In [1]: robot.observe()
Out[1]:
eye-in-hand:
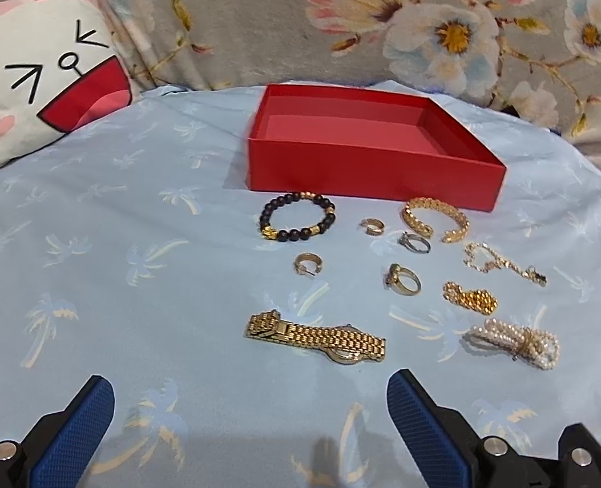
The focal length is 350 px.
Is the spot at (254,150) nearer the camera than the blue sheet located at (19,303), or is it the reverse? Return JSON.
{"value": "blue sheet located at (19,303)"}
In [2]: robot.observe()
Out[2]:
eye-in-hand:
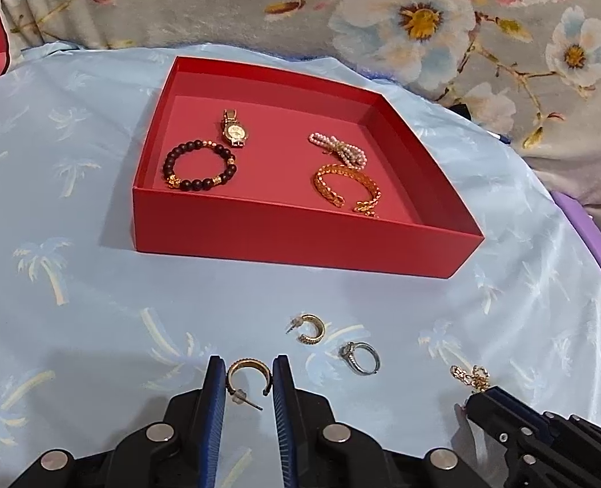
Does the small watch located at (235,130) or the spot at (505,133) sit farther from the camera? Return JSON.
{"value": "spot at (505,133)"}
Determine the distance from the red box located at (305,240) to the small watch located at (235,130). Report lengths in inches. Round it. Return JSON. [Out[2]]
{"value_in": 6}
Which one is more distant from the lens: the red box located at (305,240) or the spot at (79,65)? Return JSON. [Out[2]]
{"value": "spot at (79,65)"}
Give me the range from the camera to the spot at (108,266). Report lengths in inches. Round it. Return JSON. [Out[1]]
{"value_in": 8}
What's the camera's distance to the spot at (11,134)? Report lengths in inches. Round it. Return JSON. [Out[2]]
{"value_in": 9}
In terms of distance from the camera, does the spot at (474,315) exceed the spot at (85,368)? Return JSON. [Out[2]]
{"value": true}
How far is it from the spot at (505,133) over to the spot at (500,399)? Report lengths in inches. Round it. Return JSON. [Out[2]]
{"value_in": 23}
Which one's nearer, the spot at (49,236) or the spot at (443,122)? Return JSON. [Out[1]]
{"value": "spot at (49,236)"}
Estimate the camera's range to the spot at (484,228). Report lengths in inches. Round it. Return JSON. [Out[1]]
{"value_in": 11}
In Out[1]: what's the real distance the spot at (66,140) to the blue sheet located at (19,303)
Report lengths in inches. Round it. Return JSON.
{"value_in": 15}
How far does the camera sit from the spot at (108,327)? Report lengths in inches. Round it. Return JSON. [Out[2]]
{"value_in": 6}
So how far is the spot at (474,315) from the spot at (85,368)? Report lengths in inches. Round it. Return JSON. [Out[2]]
{"value_in": 11}
